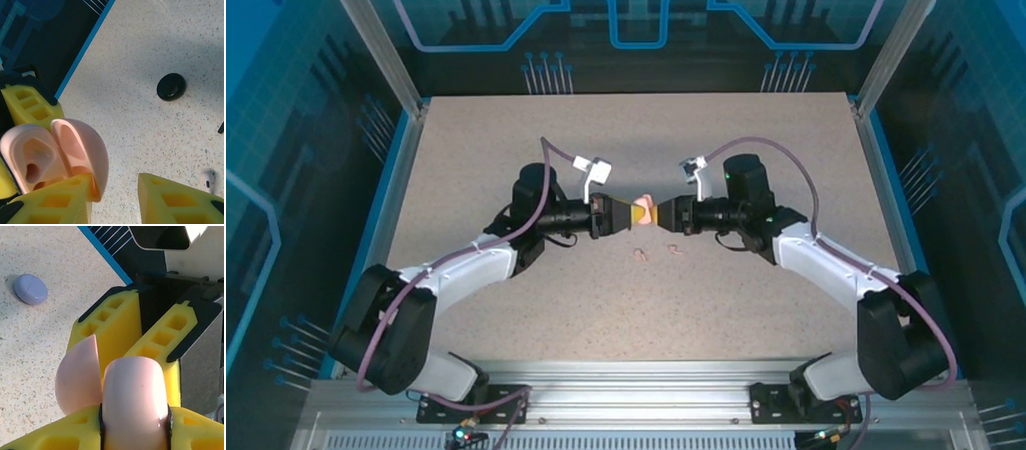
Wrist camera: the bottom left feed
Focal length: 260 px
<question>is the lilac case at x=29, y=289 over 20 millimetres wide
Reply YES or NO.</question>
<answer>YES</answer>
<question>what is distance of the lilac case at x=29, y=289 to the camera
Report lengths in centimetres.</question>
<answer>37.2 centimetres</answer>
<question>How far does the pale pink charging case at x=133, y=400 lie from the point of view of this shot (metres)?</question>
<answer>0.073 metres</answer>
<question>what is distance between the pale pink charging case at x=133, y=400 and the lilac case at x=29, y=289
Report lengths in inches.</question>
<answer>13.4 inches</answer>
